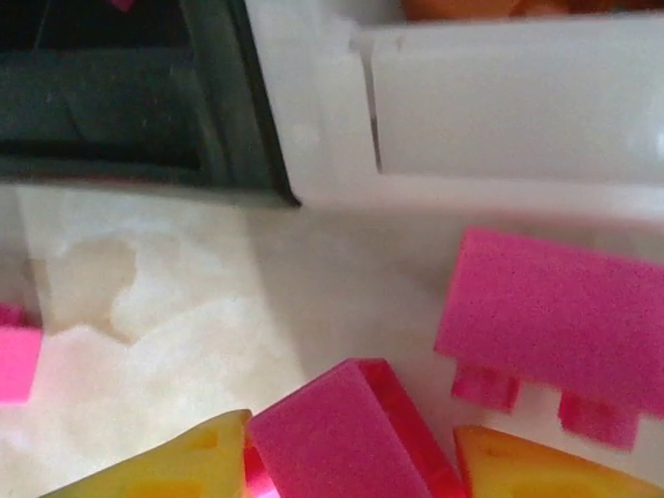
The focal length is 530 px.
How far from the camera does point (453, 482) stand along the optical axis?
80mm

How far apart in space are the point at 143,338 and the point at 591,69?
11.2 cm

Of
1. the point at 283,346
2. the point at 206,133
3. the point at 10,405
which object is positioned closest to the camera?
the point at 206,133

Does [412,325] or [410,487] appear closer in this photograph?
[410,487]

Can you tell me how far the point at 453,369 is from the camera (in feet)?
0.34

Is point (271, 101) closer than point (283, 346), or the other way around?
point (271, 101)

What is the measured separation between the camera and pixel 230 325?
0.12 m

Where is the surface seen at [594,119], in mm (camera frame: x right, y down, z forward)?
(33, -16, 64)

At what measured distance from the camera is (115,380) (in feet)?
0.43

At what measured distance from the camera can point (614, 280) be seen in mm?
68

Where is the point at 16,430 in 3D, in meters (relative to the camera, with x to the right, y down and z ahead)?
(-0.081, 0.047, 0.138)

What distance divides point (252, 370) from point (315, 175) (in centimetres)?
5.4

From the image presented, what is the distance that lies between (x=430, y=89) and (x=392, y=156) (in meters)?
0.01

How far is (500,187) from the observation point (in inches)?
2.88

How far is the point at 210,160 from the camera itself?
9.1 centimetres

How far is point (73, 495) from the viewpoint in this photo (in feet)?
0.22

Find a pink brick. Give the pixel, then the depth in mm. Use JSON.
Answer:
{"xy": [334, 460], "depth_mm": 75}

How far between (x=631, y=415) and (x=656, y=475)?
3.2cm
